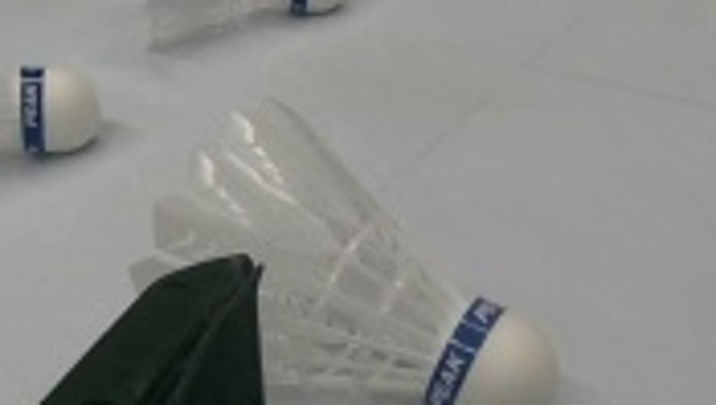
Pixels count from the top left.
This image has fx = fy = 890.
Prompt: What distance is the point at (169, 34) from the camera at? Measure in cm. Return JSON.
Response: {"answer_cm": 35.5}

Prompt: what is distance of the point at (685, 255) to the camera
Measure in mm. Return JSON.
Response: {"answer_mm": 218}

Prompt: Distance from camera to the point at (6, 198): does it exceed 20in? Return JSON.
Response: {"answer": false}

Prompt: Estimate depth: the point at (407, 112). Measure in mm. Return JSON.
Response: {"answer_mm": 294}

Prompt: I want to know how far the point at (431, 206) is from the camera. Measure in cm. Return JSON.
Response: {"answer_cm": 24.8}

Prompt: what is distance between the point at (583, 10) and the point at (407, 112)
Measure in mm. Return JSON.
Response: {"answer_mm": 99}

